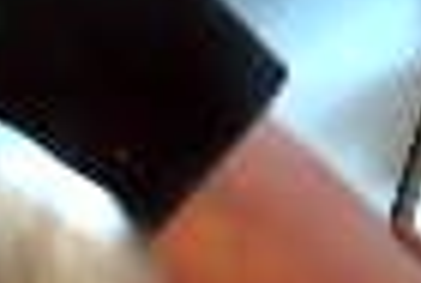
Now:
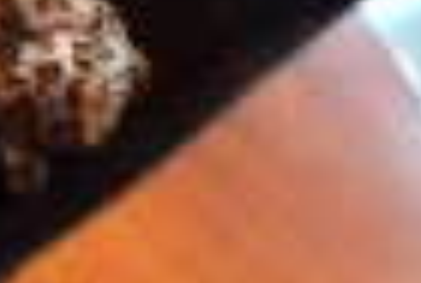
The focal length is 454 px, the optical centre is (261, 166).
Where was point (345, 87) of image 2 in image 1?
[273, 214]
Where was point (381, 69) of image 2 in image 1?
[310, 183]
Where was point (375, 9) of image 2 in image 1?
[284, 125]
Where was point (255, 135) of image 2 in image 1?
out of view
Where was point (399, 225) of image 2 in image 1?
out of view
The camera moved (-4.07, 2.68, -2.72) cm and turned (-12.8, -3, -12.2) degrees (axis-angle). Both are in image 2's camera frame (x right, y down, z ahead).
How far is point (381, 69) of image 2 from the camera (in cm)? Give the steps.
Match in image 1: (310, 183)
Lens distortion: too large to triangulate
Estimated depth ≈ 40.2 cm
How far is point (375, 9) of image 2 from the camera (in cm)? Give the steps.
Match in image 1: (284, 125)
Lens distortion: too large to triangulate
Estimated depth ≈ 39.9 cm
